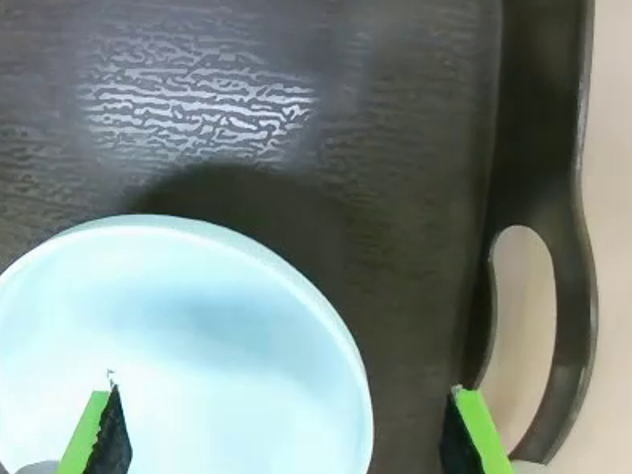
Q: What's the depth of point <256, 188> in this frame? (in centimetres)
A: The camera is 17 centimetres from point <256, 188>.
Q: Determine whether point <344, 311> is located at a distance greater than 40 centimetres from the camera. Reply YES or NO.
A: NO
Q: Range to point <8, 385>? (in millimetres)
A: Roughly 147 millimetres.
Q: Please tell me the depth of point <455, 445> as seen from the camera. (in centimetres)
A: It's 12 centimetres away.
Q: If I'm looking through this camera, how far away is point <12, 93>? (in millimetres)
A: Roughly 164 millimetres from the viewpoint.
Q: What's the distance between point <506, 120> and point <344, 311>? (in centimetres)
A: Approximately 8 centimetres.
